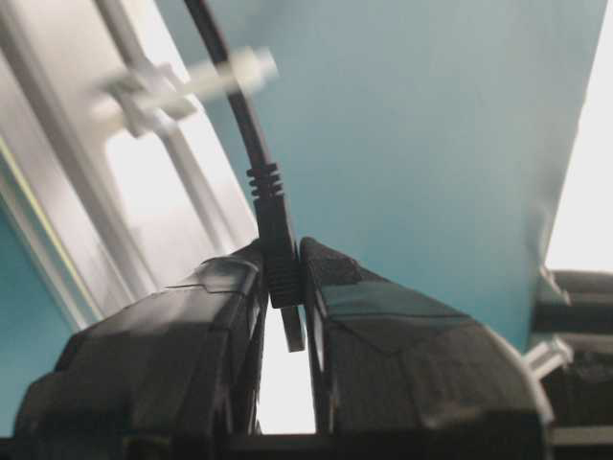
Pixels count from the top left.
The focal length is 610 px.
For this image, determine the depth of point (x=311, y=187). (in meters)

Close to 0.247 meters.

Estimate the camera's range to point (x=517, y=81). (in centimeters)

Depth: 35.1 centimeters.

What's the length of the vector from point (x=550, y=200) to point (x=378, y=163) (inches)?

The distance is about 6.0 inches.

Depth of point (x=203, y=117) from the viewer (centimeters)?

Somewhere near 18.7 centimeters.

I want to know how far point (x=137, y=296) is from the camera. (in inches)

About 6.7 inches from the camera.

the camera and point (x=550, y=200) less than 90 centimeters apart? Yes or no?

yes

